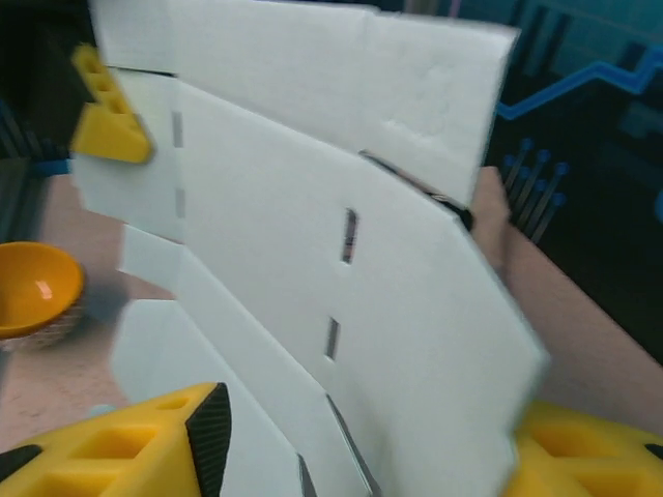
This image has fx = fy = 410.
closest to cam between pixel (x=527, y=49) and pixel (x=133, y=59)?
Pixel (x=133, y=59).

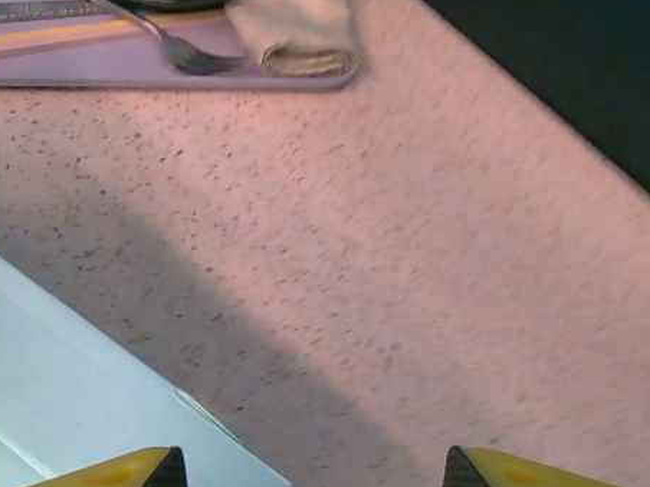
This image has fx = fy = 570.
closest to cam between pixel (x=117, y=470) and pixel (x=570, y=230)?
Pixel (x=117, y=470).

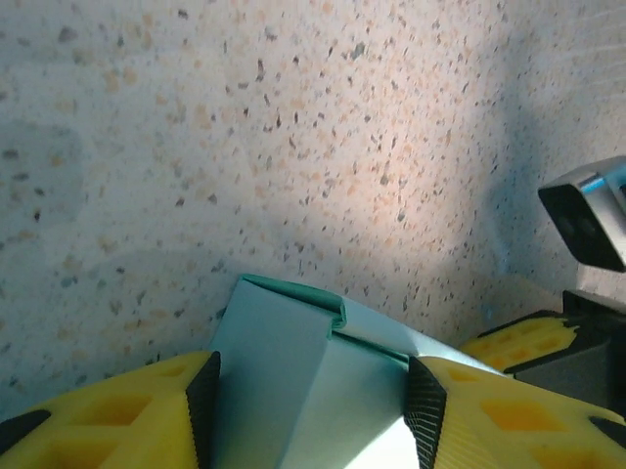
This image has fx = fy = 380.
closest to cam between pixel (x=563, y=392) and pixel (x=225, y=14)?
Pixel (x=225, y=14).

